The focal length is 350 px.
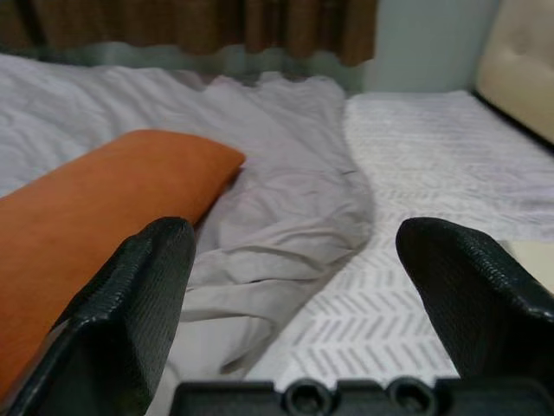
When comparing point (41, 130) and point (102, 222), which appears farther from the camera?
point (41, 130)

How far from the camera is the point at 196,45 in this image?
2.993ft

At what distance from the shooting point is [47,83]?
2.989 feet

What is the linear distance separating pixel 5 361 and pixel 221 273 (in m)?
0.195

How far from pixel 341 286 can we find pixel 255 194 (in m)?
0.213

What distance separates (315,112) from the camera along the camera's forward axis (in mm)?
858

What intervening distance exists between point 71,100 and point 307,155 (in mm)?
607

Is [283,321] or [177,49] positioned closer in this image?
[283,321]

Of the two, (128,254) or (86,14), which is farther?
(86,14)

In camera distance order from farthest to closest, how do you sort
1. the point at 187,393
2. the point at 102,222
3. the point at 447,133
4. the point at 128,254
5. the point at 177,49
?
the point at 177,49
the point at 447,133
the point at 102,222
the point at 128,254
the point at 187,393

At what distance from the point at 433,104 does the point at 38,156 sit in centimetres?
98.1

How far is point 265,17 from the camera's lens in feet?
3.028

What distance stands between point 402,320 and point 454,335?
0.368 m

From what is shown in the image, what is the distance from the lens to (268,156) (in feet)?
2.275

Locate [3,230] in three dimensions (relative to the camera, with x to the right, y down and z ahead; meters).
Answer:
(-0.250, 0.024, 0.317)

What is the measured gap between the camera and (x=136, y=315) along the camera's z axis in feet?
0.209

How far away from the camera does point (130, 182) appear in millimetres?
422

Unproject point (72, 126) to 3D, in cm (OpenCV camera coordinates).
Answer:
(-44.7, -16.8, 75.9)

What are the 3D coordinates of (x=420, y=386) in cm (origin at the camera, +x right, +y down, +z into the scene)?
(2.1, 2.7, 5.2)

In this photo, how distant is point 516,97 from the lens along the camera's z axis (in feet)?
2.851

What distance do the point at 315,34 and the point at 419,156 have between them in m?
0.450

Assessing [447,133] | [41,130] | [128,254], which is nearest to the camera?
[128,254]

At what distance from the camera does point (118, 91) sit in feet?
3.012
